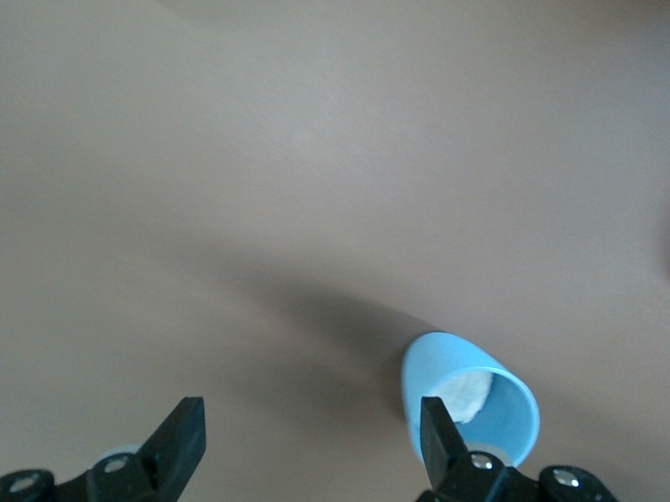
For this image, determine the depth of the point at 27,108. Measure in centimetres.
32.0 centimetres.

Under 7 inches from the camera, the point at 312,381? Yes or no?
No.

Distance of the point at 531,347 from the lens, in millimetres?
347 millimetres.

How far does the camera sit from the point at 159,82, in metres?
0.317 metres.

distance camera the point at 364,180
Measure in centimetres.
32.8 centimetres.

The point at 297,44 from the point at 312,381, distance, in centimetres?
27.6 centimetres.

